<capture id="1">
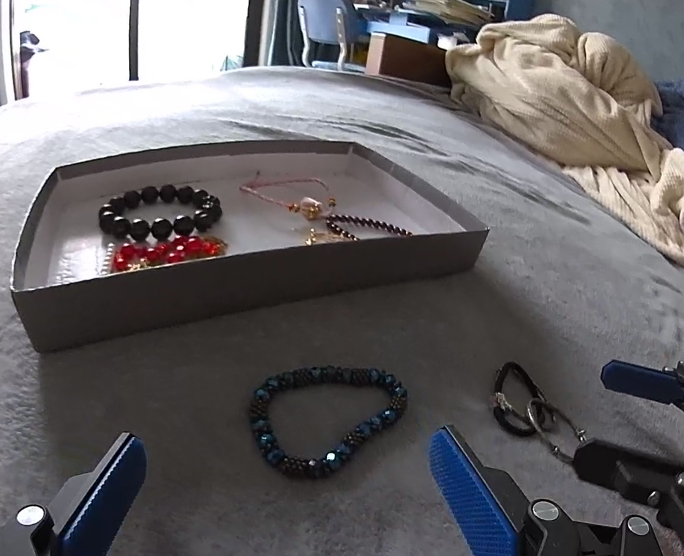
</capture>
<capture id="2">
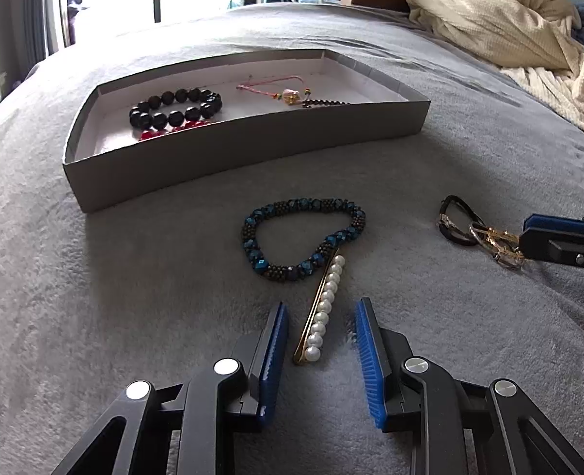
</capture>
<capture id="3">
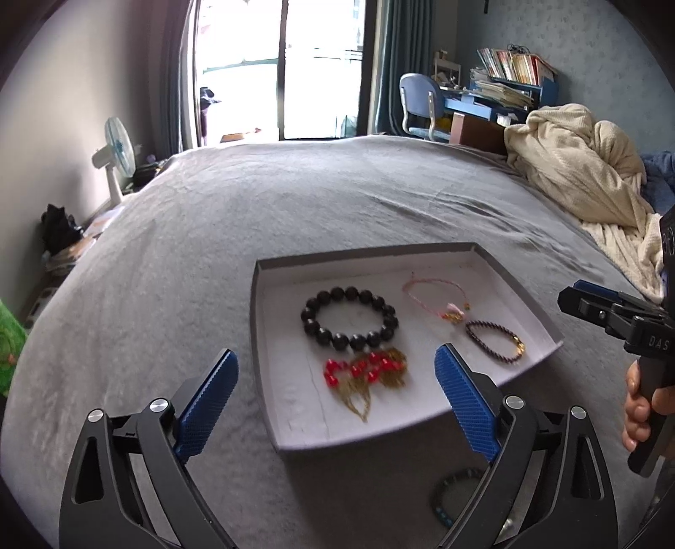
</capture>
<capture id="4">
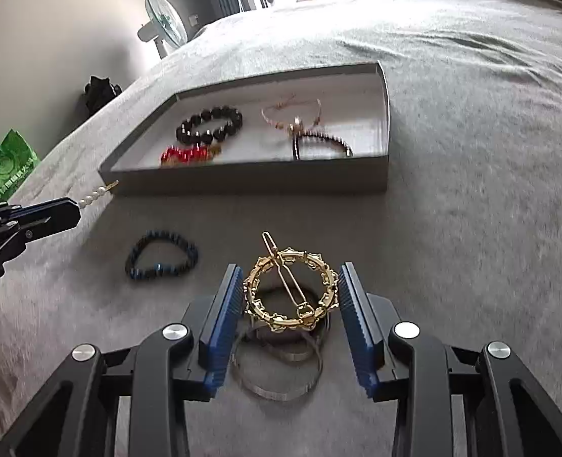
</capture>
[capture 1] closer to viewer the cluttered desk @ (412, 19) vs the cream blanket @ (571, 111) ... cream blanket
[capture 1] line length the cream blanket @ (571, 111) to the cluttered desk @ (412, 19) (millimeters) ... 986
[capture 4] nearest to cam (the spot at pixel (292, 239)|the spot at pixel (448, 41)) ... spot at pixel (292, 239)
